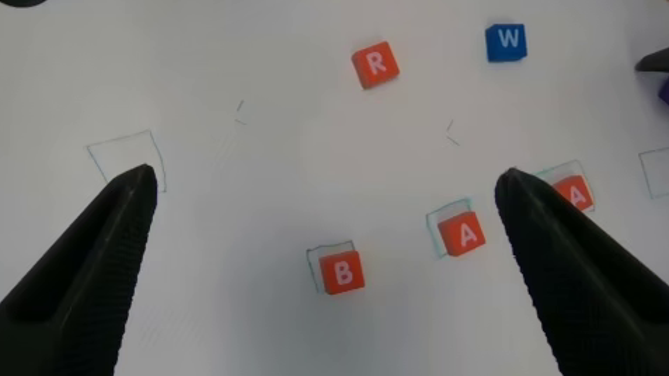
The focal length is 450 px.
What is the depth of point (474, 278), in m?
0.40
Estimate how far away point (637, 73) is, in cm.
43.7
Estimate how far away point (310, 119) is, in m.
0.38
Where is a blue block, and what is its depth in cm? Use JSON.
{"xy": [507, 35], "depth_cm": 39.6}
